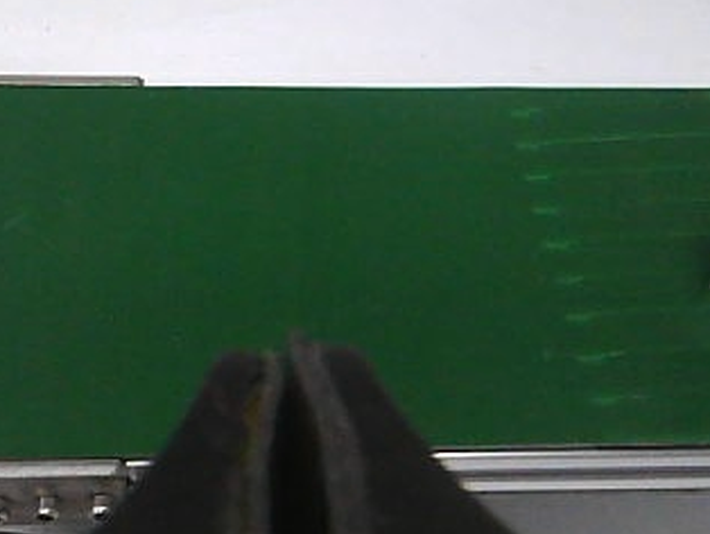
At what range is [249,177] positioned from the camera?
1.221 ft

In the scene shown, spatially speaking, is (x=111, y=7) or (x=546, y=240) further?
(x=111, y=7)

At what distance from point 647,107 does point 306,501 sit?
1.101 ft

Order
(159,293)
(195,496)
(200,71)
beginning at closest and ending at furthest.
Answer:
(195,496) < (159,293) < (200,71)

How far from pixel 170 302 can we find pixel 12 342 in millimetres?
48

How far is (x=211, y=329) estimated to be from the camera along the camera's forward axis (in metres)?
0.333

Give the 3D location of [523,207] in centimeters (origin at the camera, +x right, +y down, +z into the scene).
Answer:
(5.6, -2.0, 37.6)

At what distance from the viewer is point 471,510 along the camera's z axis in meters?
0.086

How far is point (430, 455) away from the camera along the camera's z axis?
0.308 feet

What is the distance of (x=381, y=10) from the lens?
54.2 cm

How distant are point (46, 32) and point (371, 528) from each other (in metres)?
0.468

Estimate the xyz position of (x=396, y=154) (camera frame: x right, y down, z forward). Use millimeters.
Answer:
(15, -39, 385)

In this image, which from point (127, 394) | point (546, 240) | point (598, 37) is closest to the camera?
point (127, 394)

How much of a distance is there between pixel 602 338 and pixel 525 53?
223 mm

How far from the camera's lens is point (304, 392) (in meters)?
0.109

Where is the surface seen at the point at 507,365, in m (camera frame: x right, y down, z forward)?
(0.045, 0.029, 0.336)

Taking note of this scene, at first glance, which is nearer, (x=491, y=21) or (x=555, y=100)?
(x=555, y=100)

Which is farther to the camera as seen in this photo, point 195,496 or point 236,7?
point 236,7

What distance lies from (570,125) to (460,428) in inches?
5.32

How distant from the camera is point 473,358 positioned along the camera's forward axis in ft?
1.104

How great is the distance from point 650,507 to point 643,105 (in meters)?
0.141

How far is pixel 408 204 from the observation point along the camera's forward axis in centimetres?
37.2

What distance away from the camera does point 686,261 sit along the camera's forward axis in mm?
368
